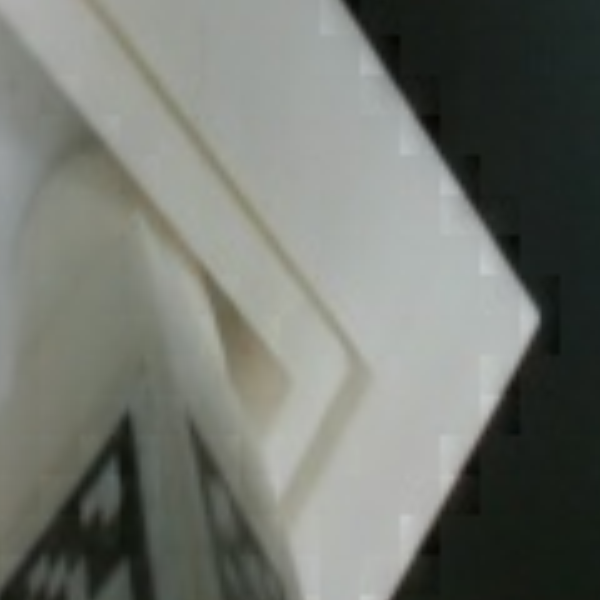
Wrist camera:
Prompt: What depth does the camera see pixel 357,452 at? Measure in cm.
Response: 12.6

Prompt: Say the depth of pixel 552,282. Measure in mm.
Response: 166

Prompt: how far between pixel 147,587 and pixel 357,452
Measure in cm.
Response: 5.9

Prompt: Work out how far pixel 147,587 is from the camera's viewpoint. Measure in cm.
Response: 7.2

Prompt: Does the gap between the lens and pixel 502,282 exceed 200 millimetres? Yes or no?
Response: no

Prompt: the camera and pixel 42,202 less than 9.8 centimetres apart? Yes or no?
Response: no

